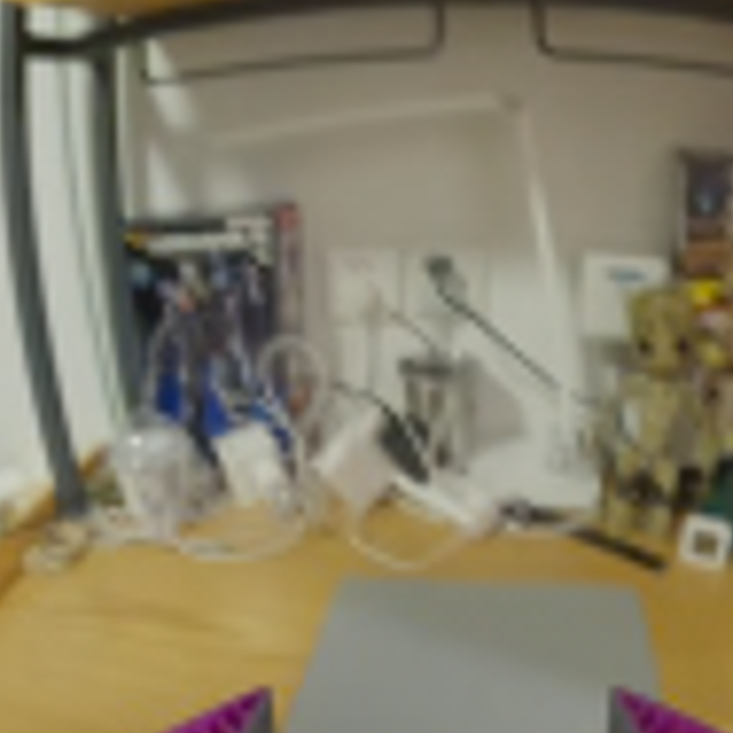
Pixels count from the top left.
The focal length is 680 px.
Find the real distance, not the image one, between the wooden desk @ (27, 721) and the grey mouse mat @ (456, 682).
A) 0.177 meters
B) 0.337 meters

B

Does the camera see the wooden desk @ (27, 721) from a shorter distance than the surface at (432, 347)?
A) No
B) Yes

B

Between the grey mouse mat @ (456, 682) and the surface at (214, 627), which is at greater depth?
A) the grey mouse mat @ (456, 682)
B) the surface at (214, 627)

B

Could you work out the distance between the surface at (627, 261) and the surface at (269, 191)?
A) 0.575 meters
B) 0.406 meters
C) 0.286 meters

B

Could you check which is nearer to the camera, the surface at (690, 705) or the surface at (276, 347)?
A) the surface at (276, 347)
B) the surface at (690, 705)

B

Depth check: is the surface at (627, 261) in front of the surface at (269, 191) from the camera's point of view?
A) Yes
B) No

A

